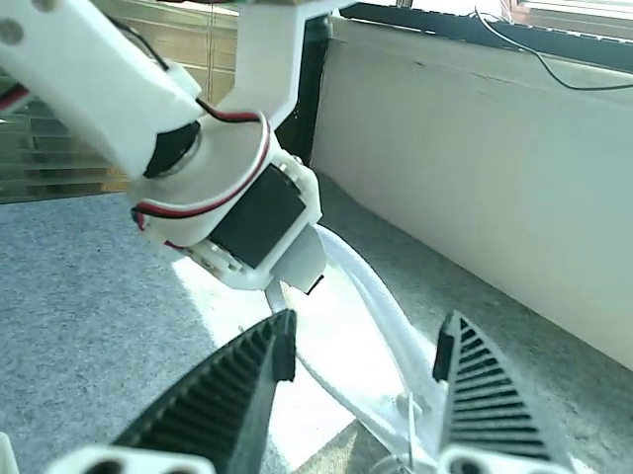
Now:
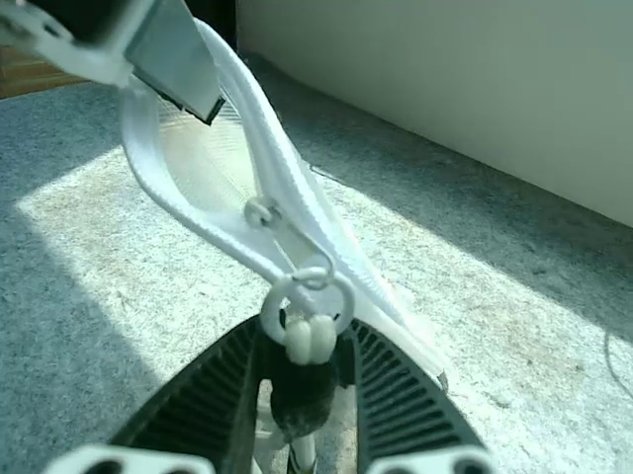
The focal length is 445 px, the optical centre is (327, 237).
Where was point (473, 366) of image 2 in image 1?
out of view
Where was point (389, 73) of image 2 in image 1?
[444, 212]
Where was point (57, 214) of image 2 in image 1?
[139, 314]
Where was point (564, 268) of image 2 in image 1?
[606, 436]
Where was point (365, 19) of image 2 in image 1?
[426, 163]
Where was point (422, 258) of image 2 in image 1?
hidden
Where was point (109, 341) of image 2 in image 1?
hidden
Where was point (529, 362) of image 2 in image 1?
out of view
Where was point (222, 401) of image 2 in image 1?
on the gripper
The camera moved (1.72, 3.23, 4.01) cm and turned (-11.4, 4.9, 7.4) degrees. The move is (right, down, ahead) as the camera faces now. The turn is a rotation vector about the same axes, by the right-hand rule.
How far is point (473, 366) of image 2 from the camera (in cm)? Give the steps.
Same point in image 1: out of view, so can't triangulate
Depth ≈ 27.9 cm
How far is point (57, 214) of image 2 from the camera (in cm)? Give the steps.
Same point in image 1: (139, 314)
Lens distortion: small
Without the rotation = (139, 314) rotated by (11.4, -4.9, -7.4) degrees = (103, 253)
Parallax in x = 103 − 57 = 46 px
Pixels from centre = 103 − 327 = -224 px
Depth = (focal length × move right − pixels from centre × move ahead) / parallax = (445 × 1.72 − (-224) × 4.01) / 46 = (765.4 − (-898.24)) / 46 = 1663.64 / 46 = 36.2 cm
